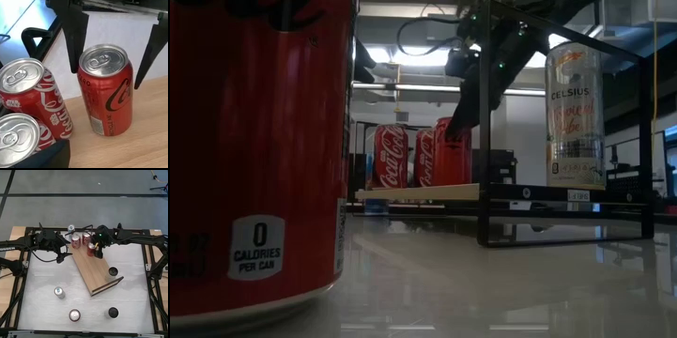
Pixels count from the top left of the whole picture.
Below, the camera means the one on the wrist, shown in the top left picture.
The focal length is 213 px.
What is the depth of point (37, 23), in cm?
222.7
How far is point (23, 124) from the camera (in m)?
0.19
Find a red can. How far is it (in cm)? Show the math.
Position in the image: (107, 91)
Edges: (81, 90), (132, 90)
Span in pixels = 132 − 81 = 51 px
Actual span ≈ 6.0 cm
Distance from the camera = focal length × actual span ÷ span in pixels = 213 × 6.0 ÷ 51 = 25.1 cm
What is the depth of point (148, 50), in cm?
21.9
